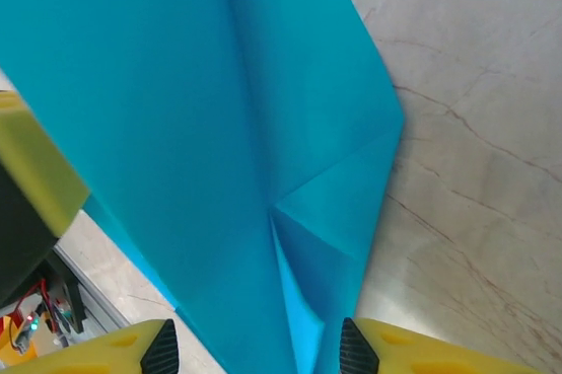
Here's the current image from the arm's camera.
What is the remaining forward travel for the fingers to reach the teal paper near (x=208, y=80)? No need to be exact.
About 3 cm, forward only.

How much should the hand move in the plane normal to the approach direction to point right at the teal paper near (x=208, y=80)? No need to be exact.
Move the gripper 1 cm to the left and 5 cm up.

